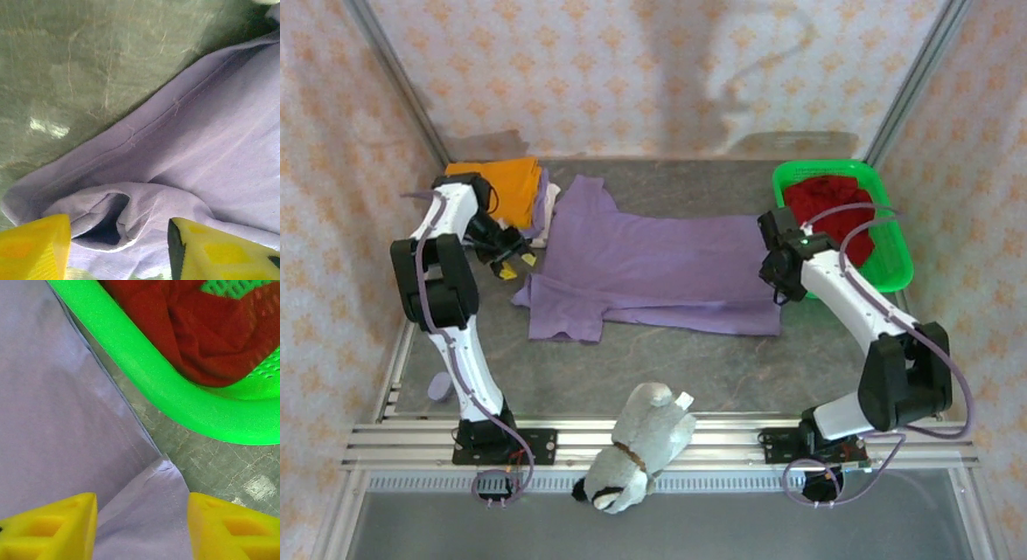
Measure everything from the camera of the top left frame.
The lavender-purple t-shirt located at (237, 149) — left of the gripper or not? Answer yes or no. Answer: No.
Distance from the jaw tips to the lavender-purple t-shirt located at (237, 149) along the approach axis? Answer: Estimated 8.9 cm.
